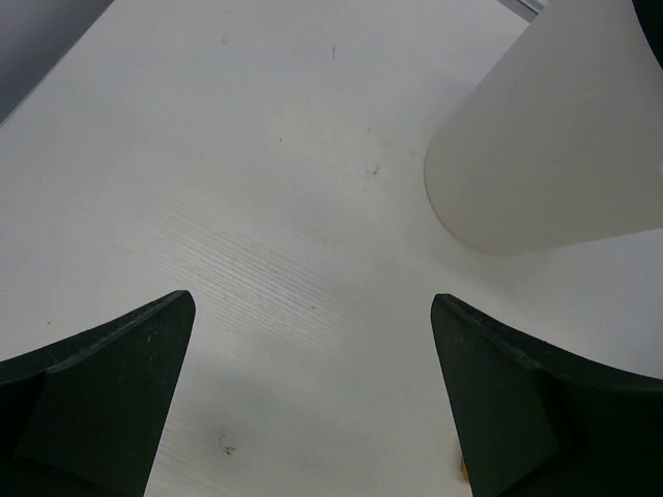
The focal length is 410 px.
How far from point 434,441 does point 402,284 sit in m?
0.14

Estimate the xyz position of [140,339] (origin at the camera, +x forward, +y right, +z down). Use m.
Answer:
(0.107, -0.050, 0.022)

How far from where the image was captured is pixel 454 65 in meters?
0.44

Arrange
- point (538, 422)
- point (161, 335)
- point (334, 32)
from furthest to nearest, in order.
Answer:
point (334, 32), point (161, 335), point (538, 422)

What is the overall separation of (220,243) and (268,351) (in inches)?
3.89

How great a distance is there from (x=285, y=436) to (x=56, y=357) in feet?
0.89

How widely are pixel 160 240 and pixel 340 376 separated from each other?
18.8 centimetres

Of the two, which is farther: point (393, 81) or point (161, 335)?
point (393, 81)

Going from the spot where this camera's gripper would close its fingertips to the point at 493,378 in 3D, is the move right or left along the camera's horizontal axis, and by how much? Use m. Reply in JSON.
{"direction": "right", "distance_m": 0.046}

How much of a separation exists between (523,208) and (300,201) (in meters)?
0.18

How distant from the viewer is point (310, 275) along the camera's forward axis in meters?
0.35

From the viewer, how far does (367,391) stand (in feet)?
1.13

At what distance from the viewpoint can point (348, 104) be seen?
39.8 cm

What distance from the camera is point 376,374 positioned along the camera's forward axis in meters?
0.35

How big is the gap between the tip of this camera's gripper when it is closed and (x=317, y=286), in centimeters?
20.5

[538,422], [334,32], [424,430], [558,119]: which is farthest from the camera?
[334,32]

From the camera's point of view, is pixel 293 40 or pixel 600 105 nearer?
pixel 600 105

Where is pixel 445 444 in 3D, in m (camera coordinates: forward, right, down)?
(0.352, 0.104, 0.166)

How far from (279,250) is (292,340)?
0.255 feet

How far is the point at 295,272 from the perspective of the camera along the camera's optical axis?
352 millimetres

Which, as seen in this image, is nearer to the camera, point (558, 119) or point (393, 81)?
point (558, 119)

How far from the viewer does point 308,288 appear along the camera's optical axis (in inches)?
13.85

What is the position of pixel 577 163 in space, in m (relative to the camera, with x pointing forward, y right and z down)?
(0.231, 0.144, -0.053)

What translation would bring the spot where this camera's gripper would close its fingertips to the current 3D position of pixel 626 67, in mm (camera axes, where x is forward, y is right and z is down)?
(35, 143, -103)

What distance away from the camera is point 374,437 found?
339mm

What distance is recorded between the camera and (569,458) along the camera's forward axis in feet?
0.22

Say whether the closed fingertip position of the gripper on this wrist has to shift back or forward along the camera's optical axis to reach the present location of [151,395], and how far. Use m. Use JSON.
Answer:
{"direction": "back", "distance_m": 0.034}
